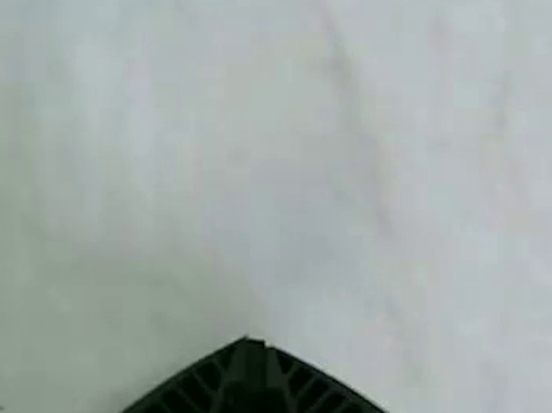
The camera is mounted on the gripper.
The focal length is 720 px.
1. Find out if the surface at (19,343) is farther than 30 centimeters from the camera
Nope
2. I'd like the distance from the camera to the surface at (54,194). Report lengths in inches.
5.4 inches
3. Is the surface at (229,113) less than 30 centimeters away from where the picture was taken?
Yep
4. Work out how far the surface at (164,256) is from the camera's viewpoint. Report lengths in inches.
5.3 inches
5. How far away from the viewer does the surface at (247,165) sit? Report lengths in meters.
0.133 meters
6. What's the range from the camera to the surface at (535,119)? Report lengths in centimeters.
12.6 centimeters
